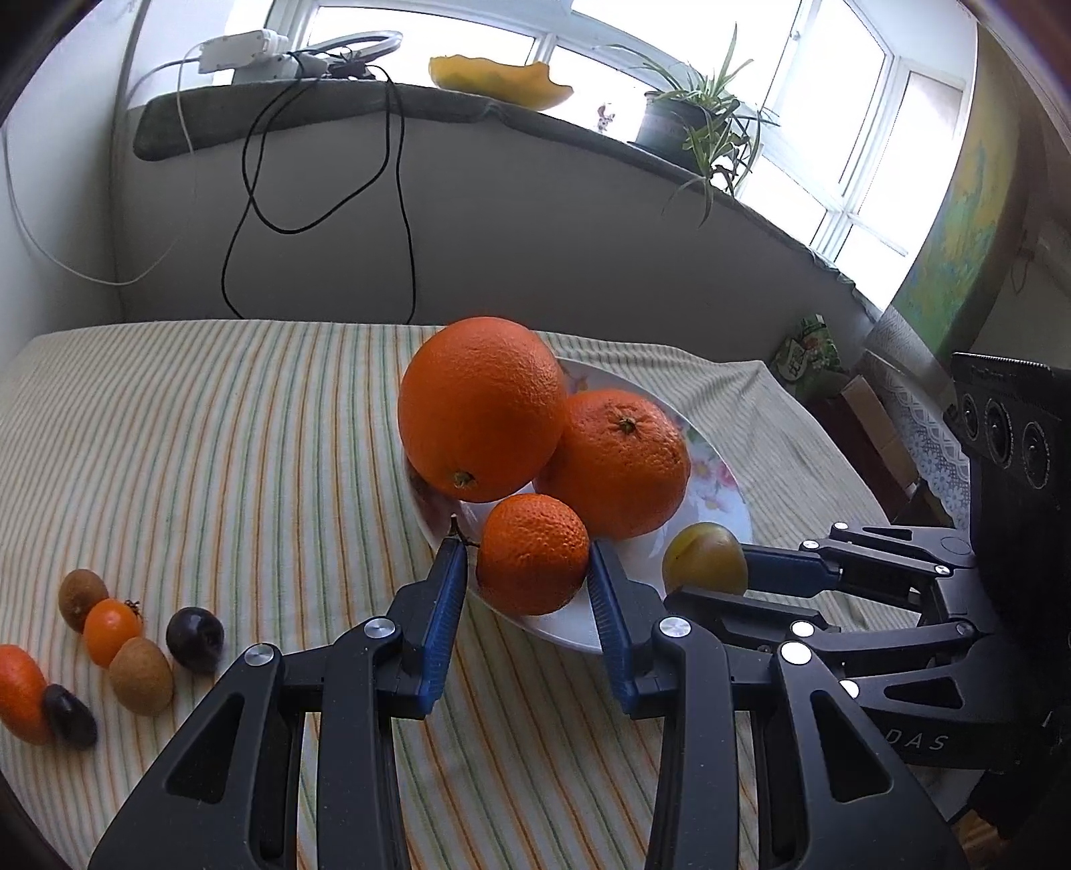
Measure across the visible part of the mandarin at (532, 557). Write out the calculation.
Physical size: about 3.6 cm
Endpoints: (523, 616), (543, 495)
Size in the image = sqrt((543 - 523)^2 + (616 - 495)^2) = 123 px
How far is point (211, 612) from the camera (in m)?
0.10
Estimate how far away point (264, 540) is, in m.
0.14
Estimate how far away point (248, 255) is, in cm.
35.3
